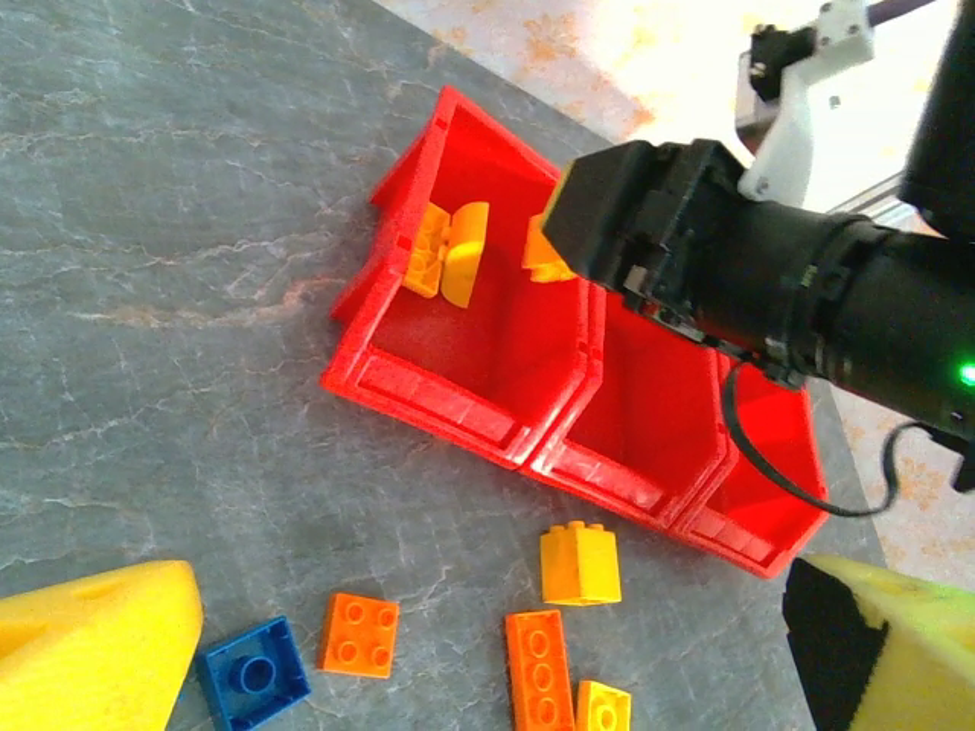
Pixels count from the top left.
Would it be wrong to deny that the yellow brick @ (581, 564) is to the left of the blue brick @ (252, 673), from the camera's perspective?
no

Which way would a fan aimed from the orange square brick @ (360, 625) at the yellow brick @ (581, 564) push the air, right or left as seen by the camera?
right

